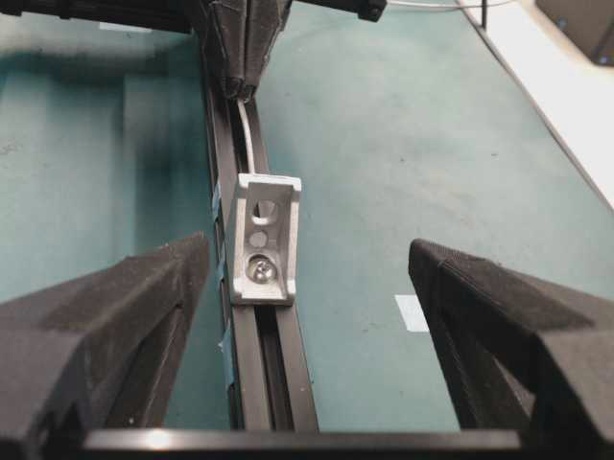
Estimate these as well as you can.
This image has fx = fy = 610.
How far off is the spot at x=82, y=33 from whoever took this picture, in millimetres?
334 mm
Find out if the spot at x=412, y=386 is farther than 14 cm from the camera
Yes
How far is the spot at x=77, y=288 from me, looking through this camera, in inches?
4.7 in
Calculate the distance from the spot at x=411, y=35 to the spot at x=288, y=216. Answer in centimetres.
28.7 cm
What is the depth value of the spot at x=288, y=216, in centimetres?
18.4 cm
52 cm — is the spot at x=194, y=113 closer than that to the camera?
Yes
